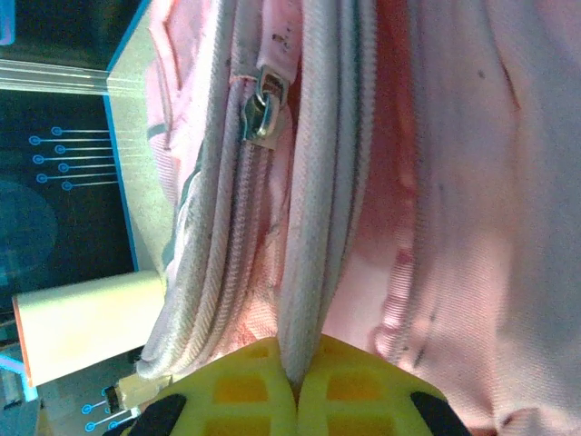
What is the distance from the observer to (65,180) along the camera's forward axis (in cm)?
70.0

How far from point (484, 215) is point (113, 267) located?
773 mm

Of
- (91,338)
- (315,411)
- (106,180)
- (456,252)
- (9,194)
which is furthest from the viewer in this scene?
(106,180)

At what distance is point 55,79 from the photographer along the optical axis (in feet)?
2.239

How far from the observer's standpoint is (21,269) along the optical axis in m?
0.652

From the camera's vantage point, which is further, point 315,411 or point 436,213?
point 436,213

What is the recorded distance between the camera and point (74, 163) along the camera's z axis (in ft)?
2.331

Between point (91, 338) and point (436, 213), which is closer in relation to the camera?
point (436, 213)

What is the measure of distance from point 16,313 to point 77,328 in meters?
0.079

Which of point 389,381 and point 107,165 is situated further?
point 107,165

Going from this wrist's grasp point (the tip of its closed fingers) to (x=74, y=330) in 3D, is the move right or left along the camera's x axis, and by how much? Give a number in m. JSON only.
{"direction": "left", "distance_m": 0.322}

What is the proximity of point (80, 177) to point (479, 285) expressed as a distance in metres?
0.783

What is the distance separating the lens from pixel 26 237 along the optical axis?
65.8cm

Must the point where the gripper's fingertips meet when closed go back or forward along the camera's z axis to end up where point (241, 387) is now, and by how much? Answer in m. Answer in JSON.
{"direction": "back", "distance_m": 0.025}

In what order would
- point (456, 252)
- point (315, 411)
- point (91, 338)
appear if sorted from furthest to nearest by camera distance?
point (91, 338), point (456, 252), point (315, 411)

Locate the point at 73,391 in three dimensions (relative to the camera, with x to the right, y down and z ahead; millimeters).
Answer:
(-432, 334, 693)

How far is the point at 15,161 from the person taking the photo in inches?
25.76

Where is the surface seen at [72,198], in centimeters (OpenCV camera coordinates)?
(-44.0, -4.6, 70.5)

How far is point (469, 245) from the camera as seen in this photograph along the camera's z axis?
11.5 cm

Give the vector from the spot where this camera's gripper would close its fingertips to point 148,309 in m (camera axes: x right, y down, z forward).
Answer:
(-0.242, 0.112, 0.501)

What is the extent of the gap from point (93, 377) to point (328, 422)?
82.8cm

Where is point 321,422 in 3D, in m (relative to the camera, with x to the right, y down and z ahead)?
(0.005, 0.031, 0.055)

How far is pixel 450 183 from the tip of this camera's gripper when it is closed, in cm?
7.3

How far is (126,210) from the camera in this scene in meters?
0.743

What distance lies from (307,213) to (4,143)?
79.7 centimetres

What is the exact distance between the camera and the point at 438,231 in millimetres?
119

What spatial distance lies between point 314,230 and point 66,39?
0.729 m
